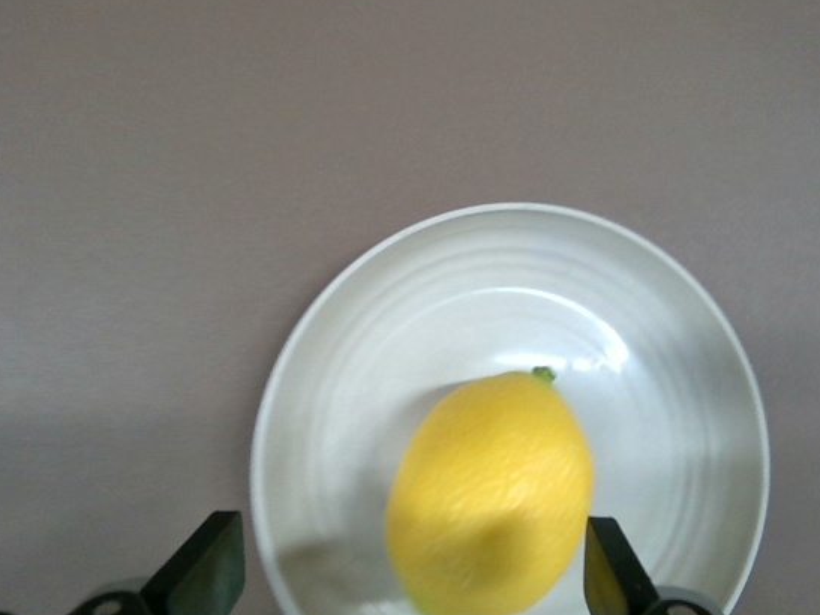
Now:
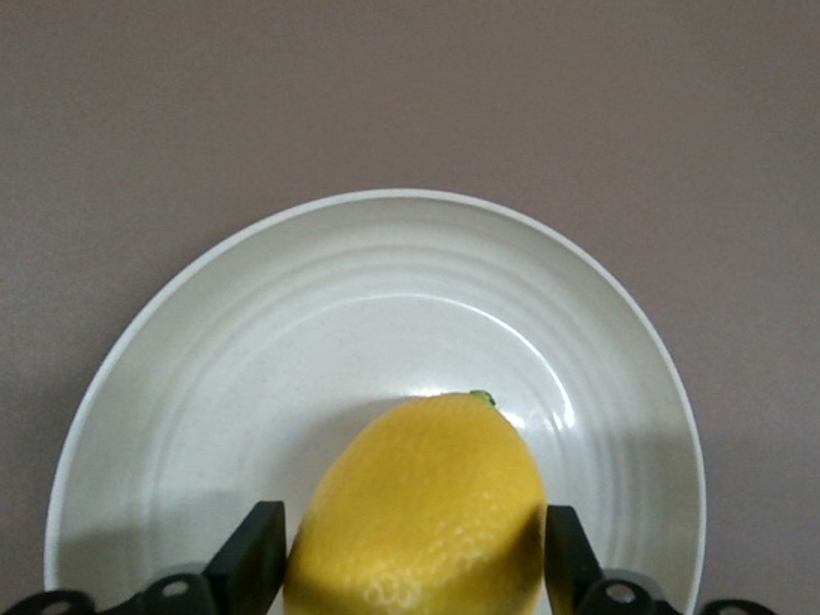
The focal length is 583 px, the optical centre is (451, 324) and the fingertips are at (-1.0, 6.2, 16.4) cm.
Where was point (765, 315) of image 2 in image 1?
[799, 231]
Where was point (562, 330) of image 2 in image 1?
[609, 290]
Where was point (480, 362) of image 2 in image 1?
[545, 332]
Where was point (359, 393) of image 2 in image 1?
[452, 380]
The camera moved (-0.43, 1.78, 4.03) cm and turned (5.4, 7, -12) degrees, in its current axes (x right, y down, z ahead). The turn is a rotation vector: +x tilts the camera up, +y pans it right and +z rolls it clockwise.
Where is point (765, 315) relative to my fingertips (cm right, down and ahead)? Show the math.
Same point in image 1: (799, 231)
Lens distortion: small
With the camera's turn undone = (799, 231) rotated by (-5.4, -7, 12) degrees = (713, 352)
Parallax in x = 713 - 765 = -52 px
Pixels from centre = 713 - 451 = 262 px
Depth = (focal length * move right - pixels from centre * move ahead) / parallax = (583 * (-0.43) - 262 * 4.03) / (-52) = (-250.69 - 1055.86) / (-52) = -1306.55 / (-52) = 25.1 cm
Right of the camera = (x - centre x) * depth / focal length = (765 - 451) * 25.1 / 583 = 13.5 cm
Down from the camera = (y - centre y) * depth / focal length = (315 - 324) * 25.1 / 583 = -0.4 cm
From the fingertips = (right, down, depth) - fingertips = (13.5, -0.4, 25.1) - (-1.0, 6.2, 16.4) = (14.5, -6.6, 8.7) cm
Between the fingers? no
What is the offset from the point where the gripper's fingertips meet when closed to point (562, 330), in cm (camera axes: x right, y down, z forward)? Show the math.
Same point in image 1: (609, 290)
Lens distortion: small
With the camera's turn undone = (609, 290) rotated by (-5.4, -7, 12) degrees = (533, 370)
Parallax in y = 370 - 330 = 40 px
Pixels from centre = 370 - 324 = 46 px
Depth = (focal length * move down - pixels from centre * move ahead) / parallax = (583 * 1.78 - 46 * 4.03) / 40 = (1037.74 - 185.38) / 40 = 852.36 / 40 = 21.3 cm
Right of the camera = (x - centre x) * depth / focal length = (562 - 451) * 21.3 / 583 = 4.1 cm
Down from the camera = (y - centre y) * depth / focal length = (330 - 324) * 21.3 / 583 = 0.2 cm
From the fingertips = (right, down, depth) - fingertips = (4.1, 0.2, 21.3) - (-1.0, 6.2, 16.4) = (5.1, -6.0, 4.9) cm
Between the fingers? no
